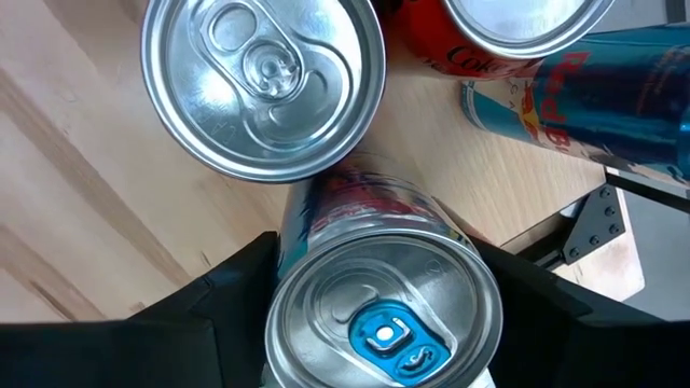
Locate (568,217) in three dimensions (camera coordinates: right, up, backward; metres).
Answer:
(0.195, -0.022, -0.302)

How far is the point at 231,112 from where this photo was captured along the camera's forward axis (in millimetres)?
83

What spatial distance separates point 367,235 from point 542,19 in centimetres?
7.2

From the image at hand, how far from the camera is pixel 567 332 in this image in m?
0.061

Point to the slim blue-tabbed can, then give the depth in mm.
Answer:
(384,313), 73 mm

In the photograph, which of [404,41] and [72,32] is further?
[72,32]

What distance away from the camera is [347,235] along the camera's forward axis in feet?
0.227

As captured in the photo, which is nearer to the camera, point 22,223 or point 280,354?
point 280,354

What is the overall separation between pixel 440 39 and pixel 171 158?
8.27 inches

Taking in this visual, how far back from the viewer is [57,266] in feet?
0.827

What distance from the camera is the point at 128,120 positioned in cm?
23.0

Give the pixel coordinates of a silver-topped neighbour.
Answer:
[262,80]

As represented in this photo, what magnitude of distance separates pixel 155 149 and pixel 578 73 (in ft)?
0.797

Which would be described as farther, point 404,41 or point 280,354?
point 404,41

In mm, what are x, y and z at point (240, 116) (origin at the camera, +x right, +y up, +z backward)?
(-24, 18, -83)

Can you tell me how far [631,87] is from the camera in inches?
4.39

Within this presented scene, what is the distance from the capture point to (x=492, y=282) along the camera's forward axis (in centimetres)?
7.5

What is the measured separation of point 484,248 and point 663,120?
0.225ft

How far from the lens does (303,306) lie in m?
0.075
